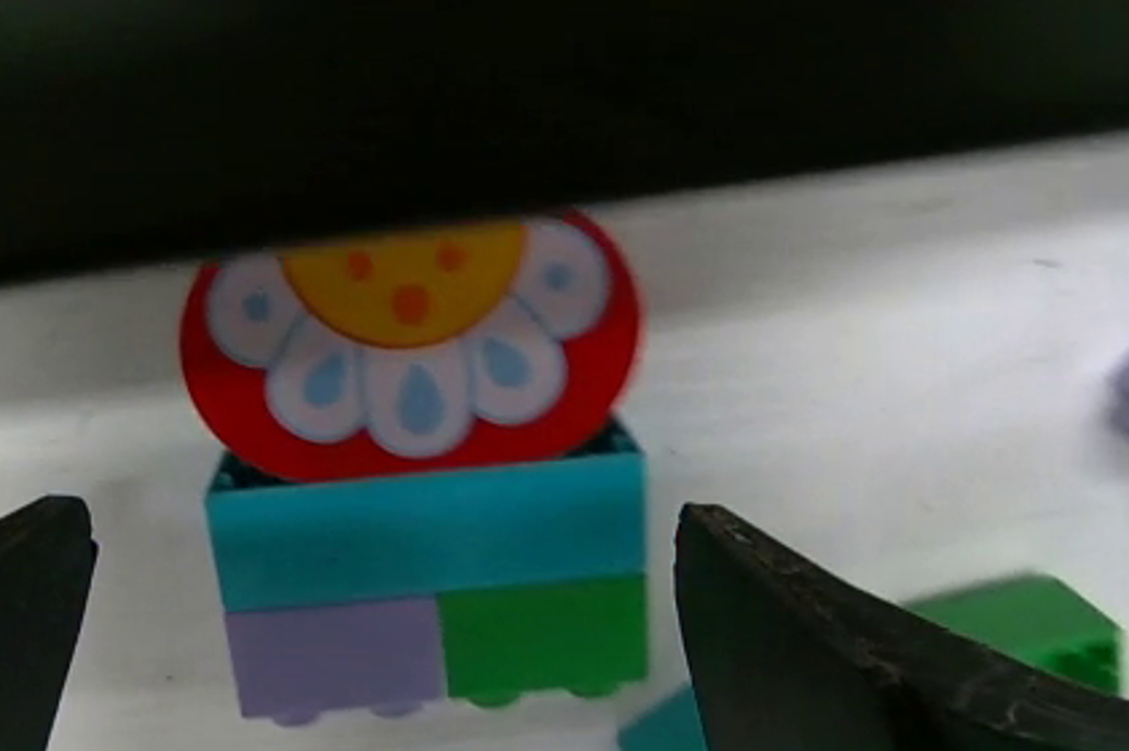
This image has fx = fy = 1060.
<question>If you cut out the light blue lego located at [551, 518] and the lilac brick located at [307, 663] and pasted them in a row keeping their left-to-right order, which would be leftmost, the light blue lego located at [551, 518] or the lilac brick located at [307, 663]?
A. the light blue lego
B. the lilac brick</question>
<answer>B</answer>
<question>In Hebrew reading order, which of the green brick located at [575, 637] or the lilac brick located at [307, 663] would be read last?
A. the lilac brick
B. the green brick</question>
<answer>A</answer>
